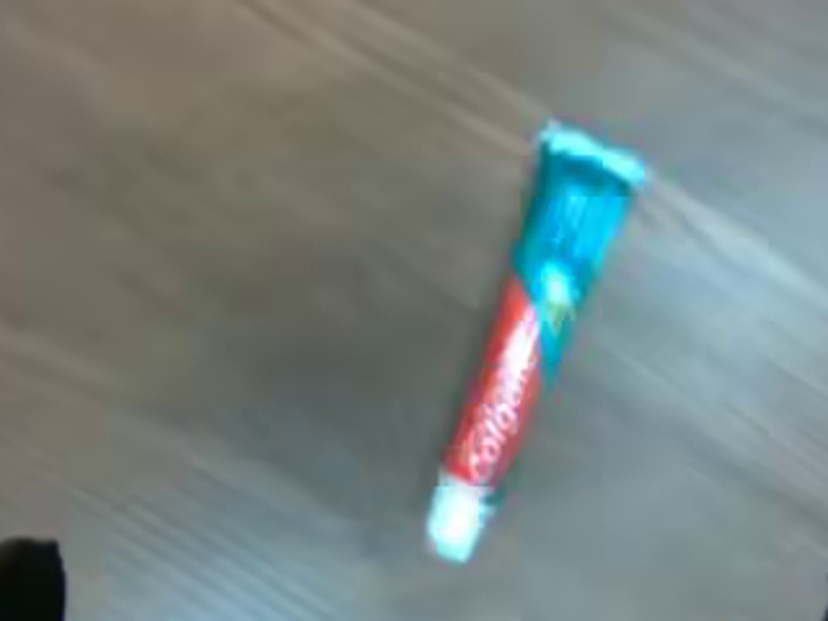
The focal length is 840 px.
Report the distance the toothpaste tube lies ahead of the fingertips along the gripper's heading. Tell me briefly.
=> Around 0.173 m to go.
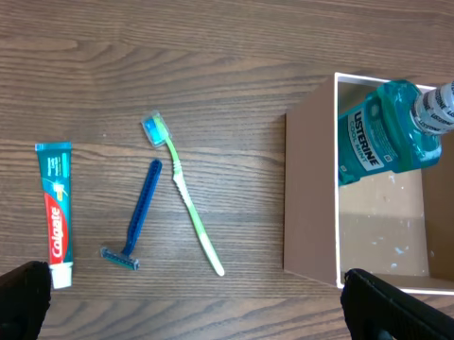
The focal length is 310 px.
Report the distance the blue razor at pixel (x=139, y=212) lies ahead of the fingertips along the gripper's heading. Tell me briefly.
=> Around 0.197 m to go.
